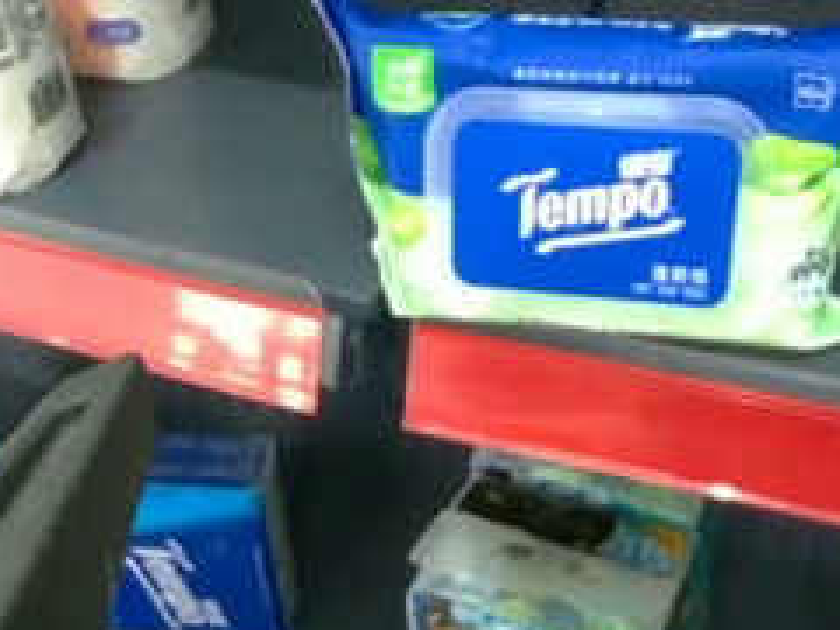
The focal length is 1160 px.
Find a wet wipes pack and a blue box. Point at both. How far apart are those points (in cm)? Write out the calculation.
Wet wipes pack: at (607, 159), depth ~ 37.6 cm
Blue box: at (204, 589), depth ~ 75.3 cm
Gap across the image ~ 29.6 cm
Depth gap = 75.3 - 37.6 = 37.7 cm
Straight-line distance = sqrt(gap across the image**2 + depth gap**2) = sqrt(29.6**2 + 37.7**2) = 47.9 cm
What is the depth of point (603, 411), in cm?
40.6
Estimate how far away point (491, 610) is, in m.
0.579
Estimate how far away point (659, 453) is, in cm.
40.3
